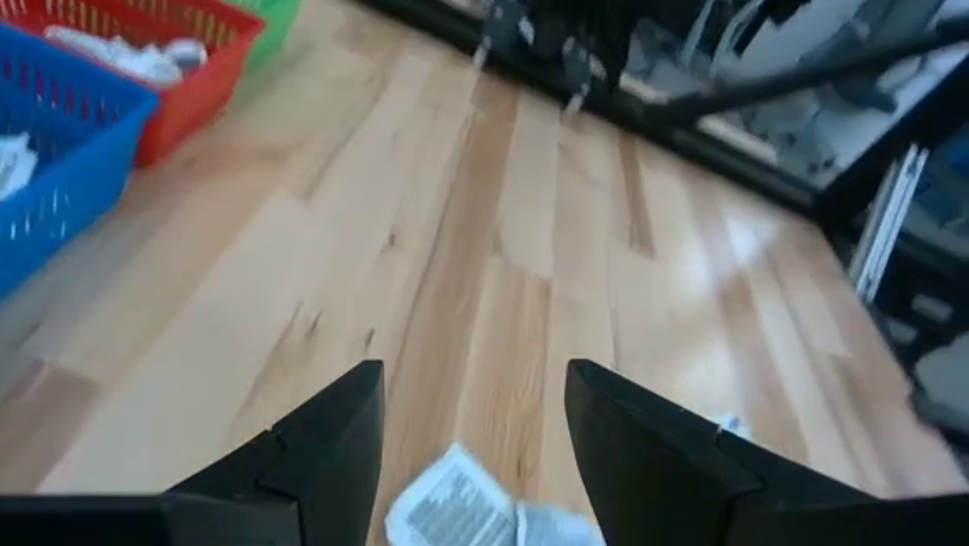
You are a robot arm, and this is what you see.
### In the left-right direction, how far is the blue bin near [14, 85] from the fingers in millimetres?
196 to the left

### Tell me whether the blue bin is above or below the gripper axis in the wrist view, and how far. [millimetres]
59 up

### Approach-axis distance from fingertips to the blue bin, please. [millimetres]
164

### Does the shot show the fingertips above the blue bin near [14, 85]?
no

